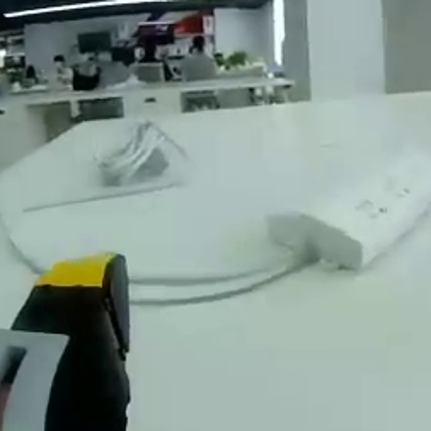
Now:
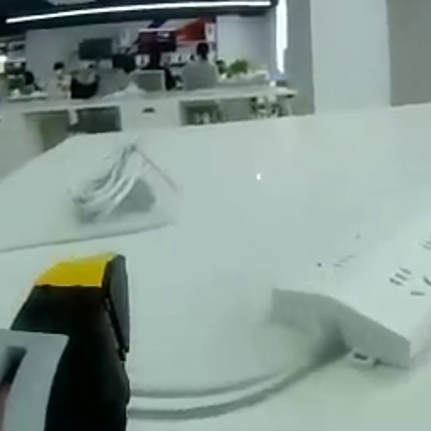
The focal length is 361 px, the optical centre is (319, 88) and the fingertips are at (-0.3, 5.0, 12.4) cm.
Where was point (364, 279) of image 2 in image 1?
[336, 206]
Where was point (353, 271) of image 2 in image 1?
[328, 202]
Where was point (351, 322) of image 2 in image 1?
[324, 234]
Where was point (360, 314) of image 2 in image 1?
[330, 226]
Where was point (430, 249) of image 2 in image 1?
[389, 190]
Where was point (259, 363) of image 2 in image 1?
[254, 264]
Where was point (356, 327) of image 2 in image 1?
[328, 238]
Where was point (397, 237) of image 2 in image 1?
[367, 182]
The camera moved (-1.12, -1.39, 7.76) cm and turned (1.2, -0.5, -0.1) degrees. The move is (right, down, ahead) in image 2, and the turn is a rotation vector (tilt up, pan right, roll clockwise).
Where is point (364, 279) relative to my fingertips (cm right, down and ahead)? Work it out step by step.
Same point in image 1: (336, 206)
Lens distortion: too large to triangulate
Depth ≈ 18.2 cm
Right of the camera ≈ 2.5 cm
Down from the camera ≈ 10.7 cm
From the fingertips = (right, down, depth) − fingertips = (2.5, 10.7, 18.2) − (-0.3, 5.0, 12.4) = (2.8, 5.7, 5.8) cm
Is that point where the fingertips would close? no
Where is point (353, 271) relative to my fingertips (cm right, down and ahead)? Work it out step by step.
Same point in image 1: (328, 202)
Lens distortion: too large to triangulate
Depth ≈ 19.2 cm
Right of the camera ≈ 2.0 cm
Down from the camera ≈ 10.7 cm
From the fingertips = (right, down, depth) − fingertips = (2.0, 10.7, 19.2) − (-0.3, 5.0, 12.4) = (2.3, 5.7, 6.8) cm
Is that point where the fingertips would close? no
